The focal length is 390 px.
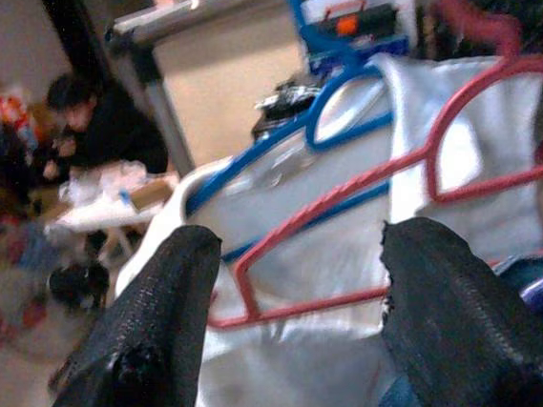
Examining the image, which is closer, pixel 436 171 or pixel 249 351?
pixel 436 171

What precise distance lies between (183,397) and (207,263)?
0.100 feet

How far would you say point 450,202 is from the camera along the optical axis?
0.236 metres

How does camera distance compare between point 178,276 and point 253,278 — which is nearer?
point 178,276

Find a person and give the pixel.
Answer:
[90, 124]

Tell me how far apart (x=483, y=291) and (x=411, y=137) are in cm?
18.8

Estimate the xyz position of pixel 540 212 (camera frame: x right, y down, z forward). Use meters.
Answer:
(0.196, 0.006, 0.281)

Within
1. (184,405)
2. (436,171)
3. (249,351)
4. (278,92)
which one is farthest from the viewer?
(278,92)

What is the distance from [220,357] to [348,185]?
0.173 metres

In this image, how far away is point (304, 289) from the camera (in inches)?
11.46

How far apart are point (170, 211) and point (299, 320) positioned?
0.126 meters

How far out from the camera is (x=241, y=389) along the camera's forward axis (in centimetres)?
30.8

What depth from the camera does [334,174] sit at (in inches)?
10.37

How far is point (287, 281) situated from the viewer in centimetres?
28.9

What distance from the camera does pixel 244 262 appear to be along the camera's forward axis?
0.248 m

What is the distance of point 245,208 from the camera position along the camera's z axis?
0.266 metres

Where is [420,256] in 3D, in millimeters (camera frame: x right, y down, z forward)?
(32, 12, 84)

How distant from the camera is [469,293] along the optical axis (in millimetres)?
68
